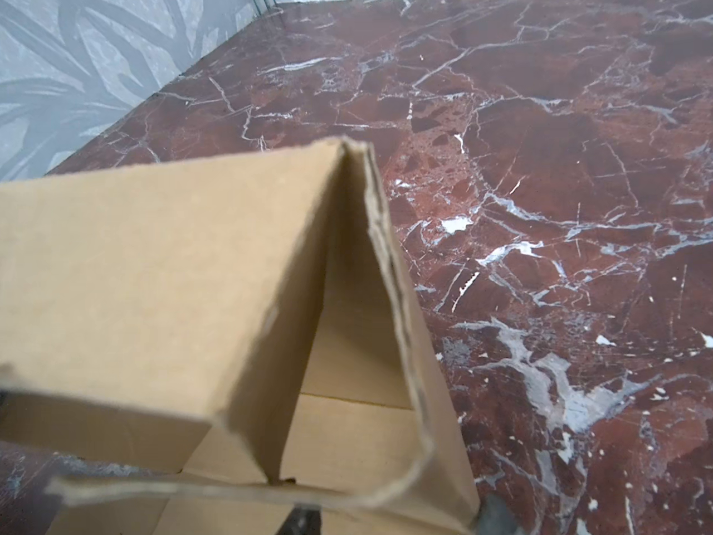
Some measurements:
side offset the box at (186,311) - 0.029 m to the left.
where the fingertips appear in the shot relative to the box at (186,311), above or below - Below.
